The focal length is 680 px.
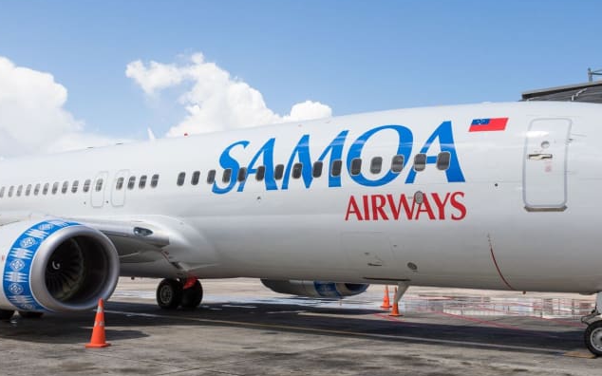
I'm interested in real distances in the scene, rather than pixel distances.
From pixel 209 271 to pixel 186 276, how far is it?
74 centimetres

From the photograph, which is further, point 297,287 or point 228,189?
point 297,287

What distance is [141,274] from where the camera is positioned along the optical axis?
1493 cm

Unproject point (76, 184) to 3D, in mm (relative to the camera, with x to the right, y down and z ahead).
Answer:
(-5074, -82, 16244)

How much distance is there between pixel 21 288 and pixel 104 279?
4.70 feet

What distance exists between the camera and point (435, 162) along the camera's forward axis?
999cm

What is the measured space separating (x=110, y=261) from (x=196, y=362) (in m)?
3.99

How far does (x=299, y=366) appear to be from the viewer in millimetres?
8825

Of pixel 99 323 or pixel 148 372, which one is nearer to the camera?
pixel 148 372

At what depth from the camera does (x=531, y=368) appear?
8.47 meters

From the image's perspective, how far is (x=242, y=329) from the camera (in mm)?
13386

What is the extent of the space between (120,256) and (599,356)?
375 inches

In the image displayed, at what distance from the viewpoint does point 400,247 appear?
10332mm

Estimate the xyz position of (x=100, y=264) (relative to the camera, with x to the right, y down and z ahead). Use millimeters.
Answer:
(-3632, 1393, 12988)

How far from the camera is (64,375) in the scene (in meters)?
8.51

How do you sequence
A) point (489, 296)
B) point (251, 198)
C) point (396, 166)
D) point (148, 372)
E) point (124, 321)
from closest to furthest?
point (148, 372), point (396, 166), point (251, 198), point (124, 321), point (489, 296)

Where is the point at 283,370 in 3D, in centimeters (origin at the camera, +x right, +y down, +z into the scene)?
(-20, 226, 856)

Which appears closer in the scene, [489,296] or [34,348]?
[34,348]

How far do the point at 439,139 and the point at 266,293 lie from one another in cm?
1563

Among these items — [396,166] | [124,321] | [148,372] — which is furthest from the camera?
[124,321]

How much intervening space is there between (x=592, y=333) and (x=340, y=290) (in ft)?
21.8

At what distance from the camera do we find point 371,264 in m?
10.9

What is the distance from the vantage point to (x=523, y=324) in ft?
45.5
